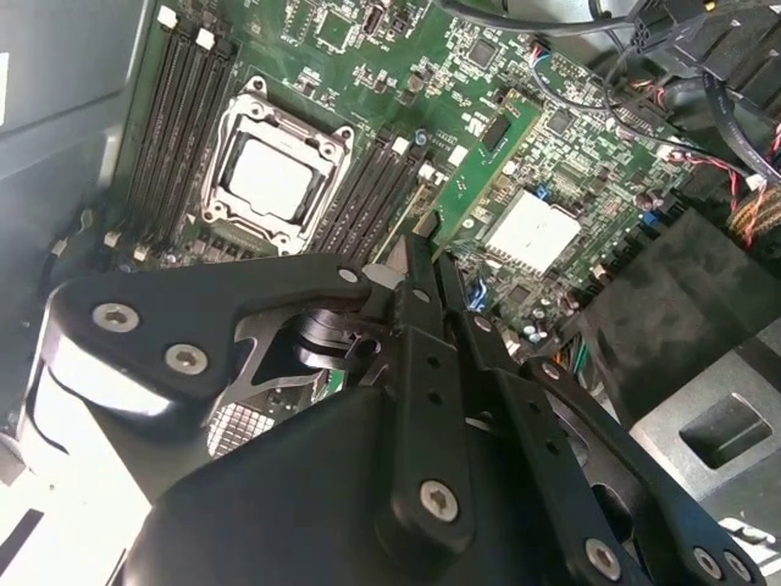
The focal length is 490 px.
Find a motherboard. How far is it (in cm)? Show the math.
Pixel: (297, 127)
Endpoints: (132, 108), (661, 207)
Apparent span = √((661 - 132)² + (207 - 108)²) = 538 px
Physical span ≈ 32.4 cm
Distance = focal length · physical span / apparent span = 490 · 32.4 / 538 = 29.5 cm
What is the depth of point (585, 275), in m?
0.326
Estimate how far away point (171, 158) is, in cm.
29.6
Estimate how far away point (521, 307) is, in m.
0.343
